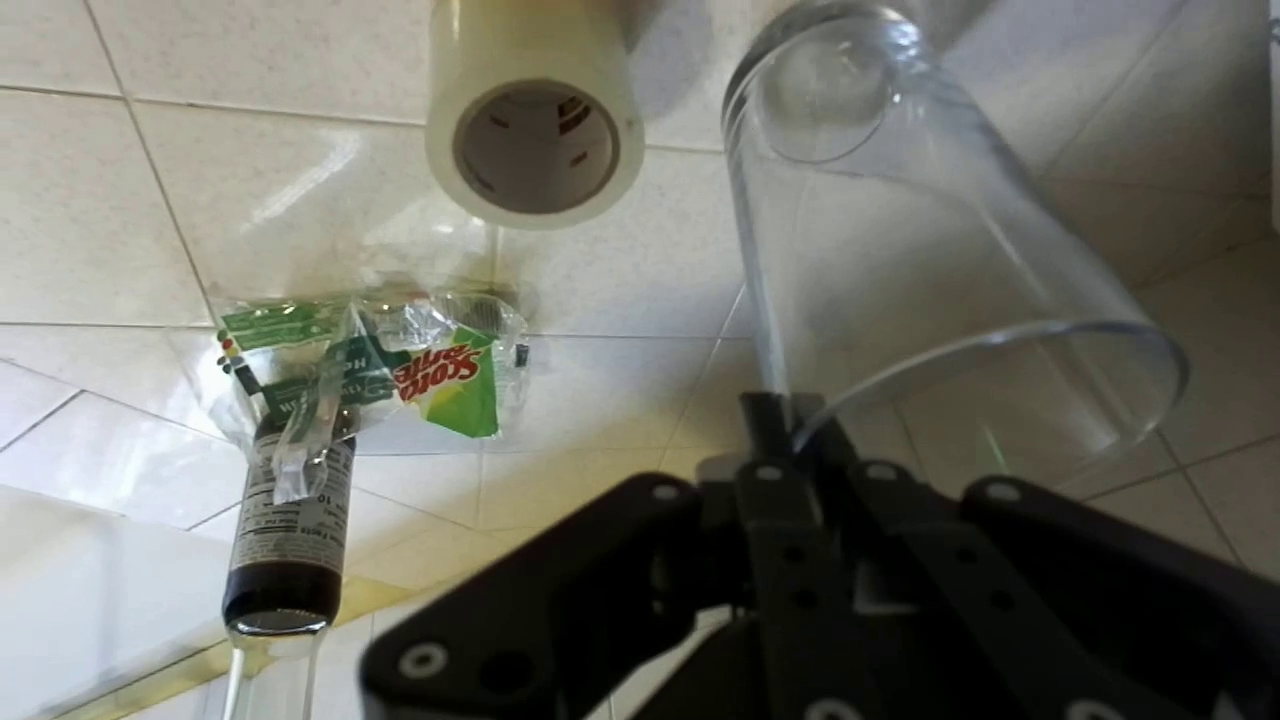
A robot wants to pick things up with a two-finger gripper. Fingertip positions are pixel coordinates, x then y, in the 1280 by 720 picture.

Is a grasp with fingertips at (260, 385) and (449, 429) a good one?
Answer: No

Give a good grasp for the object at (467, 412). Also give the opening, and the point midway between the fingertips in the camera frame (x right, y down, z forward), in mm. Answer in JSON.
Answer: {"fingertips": [[303, 366], [421, 471]], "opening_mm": 88, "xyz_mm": [-110, 25, 292]}

